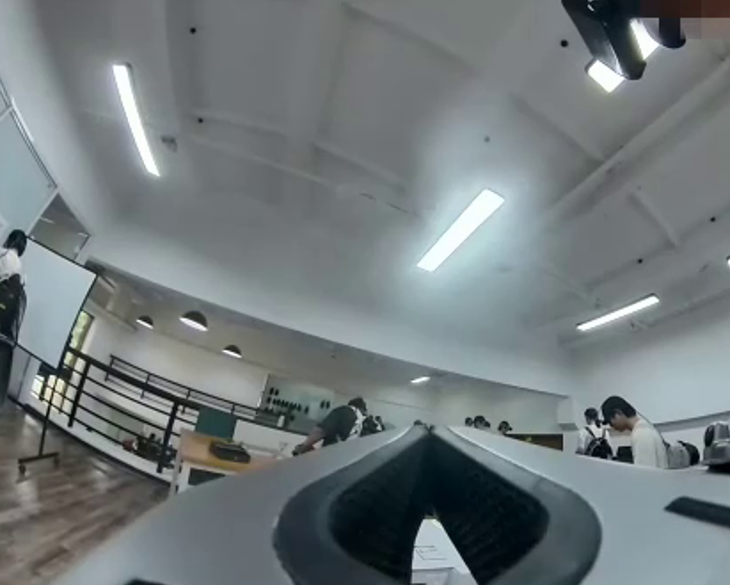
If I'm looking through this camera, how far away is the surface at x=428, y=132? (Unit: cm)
240.0 cm.
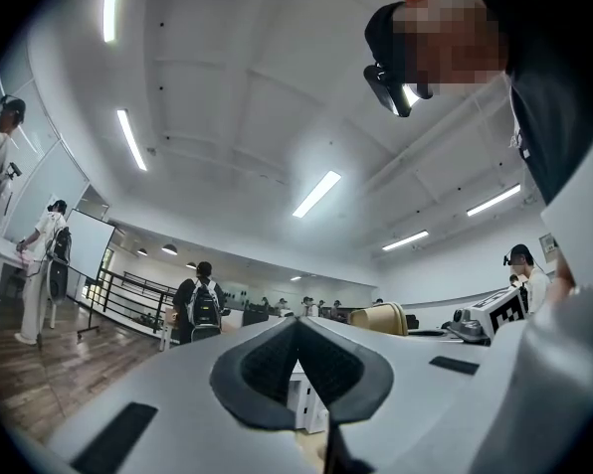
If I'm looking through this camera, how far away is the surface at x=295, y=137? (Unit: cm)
239.2 cm.
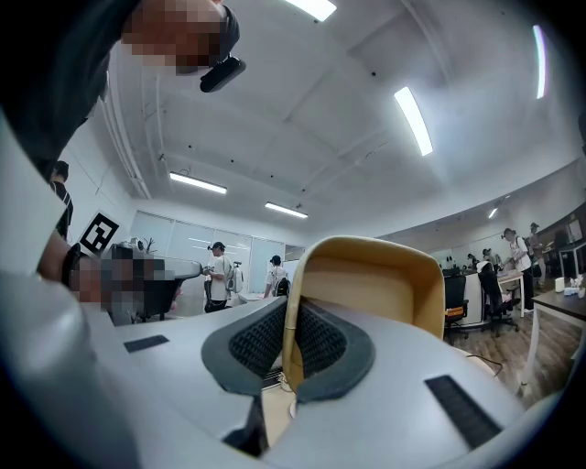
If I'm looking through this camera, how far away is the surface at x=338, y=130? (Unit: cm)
235.3 cm.
